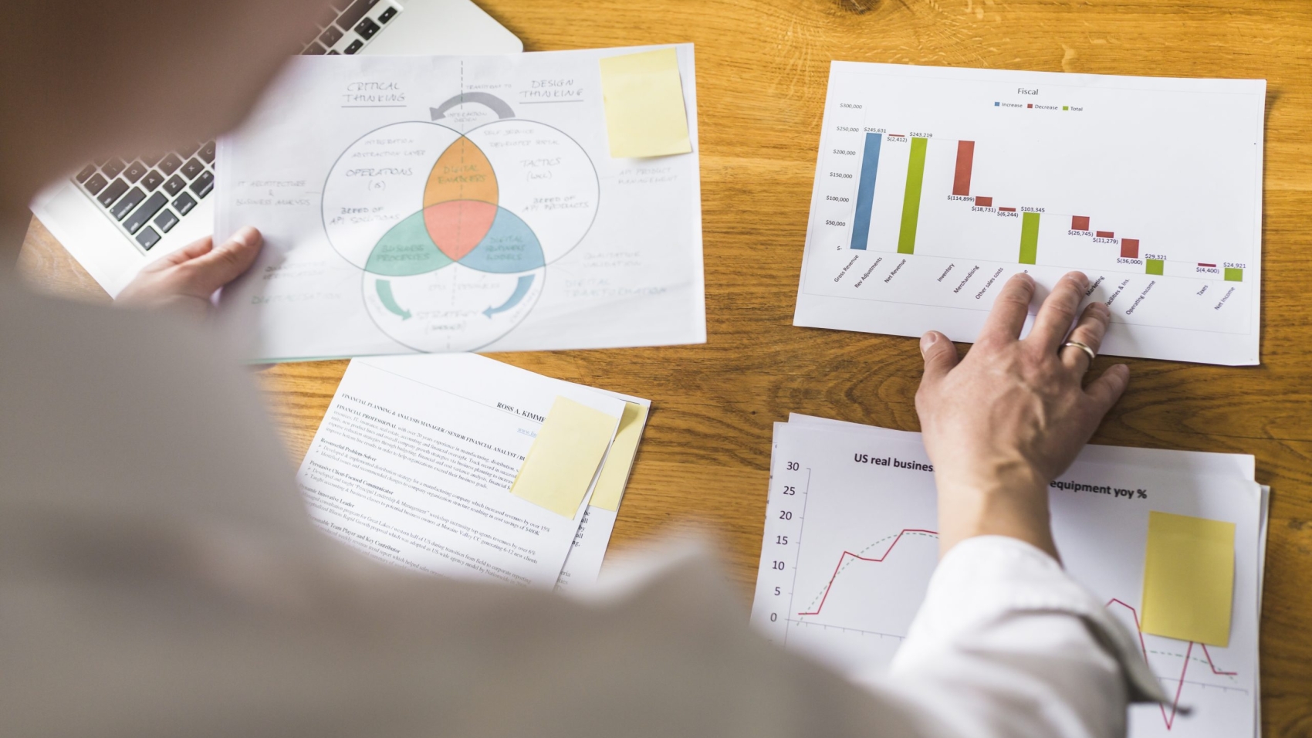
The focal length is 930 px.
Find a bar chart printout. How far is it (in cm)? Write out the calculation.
Pixel: (1038, 204)
Edge pixels: (813, 192), (1259, 215)
Span in pixels = √((1259 - 813)² + (215 - 192)²) = 447 px
Actual span ≈ 29.2 cm
Depth = focal length · actual span / span in pixels = 930 · 29.2 / 447 = 60.8 cm
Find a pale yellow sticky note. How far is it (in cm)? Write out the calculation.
Pixel: (1189, 578)
Edge pixels: (1186, 515), (1190, 640)
Span in pixels = √((1190 - 1186)² + (640 - 515)²) = 125 px
Actual span ≈ 7.2 cm
Depth = focal length · actual span / span in pixels = 930 · 7.2 / 125 = 53.6 cm
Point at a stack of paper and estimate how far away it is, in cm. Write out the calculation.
Pixel: (472, 469)
Edge pixels: (307, 453), (625, 482)
Span in pixels = √((625 - 307)² + (482 - 453)²) = 319 px
Actual span ≈ 21.0 cm
Depth = focal length · actual span / span in pixels = 930 · 21.0 / 319 = 61.2 cm
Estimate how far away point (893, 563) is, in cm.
56.2
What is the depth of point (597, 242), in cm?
64.1
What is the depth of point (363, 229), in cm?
65.6
